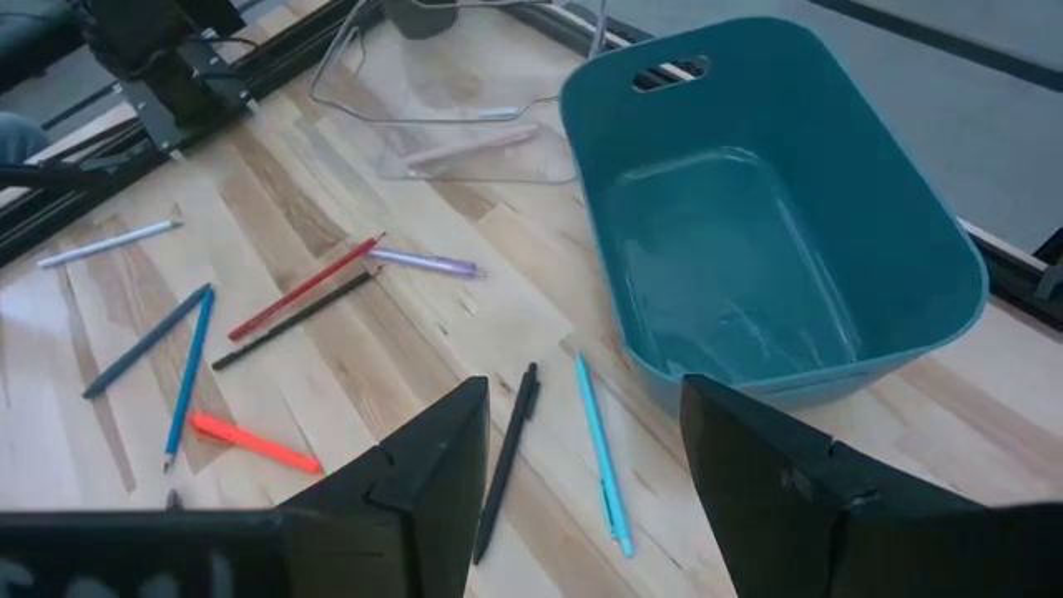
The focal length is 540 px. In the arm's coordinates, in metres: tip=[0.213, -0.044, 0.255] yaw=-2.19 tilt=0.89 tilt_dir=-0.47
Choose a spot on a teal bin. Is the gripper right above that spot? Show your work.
Teal bin: pixel (794, 268)
Going straight down, the gripper lands at: (625, 541)
Offset right in the picture ≈ 0.144 m
Offset up in the picture ≈ 0.189 m
Picture right, in the arm's axes = (cos(yaw), sin(yaw)) = (cos(-2.19), sin(-2.19)) = (-0.580, -0.814)
Picture up, in the arm's axes = (-sin(yaw), cos(yaw)) = (0.814, -0.580)
Move = offset right × picture right + offset up × picture up = 0.144 × (-0.580, -0.814) + 0.189 × (0.814, -0.580) = (0.070, -0.227) m
New position = tip + move = (0.213, -0.044) + (0.070, -0.227) = (0.283, -0.271) m
Distance to move = √(0.070² + (-0.227)²) = 0.238 m
Lined up (within 0.02 m)? 0.238 ≥ 0.02, so no
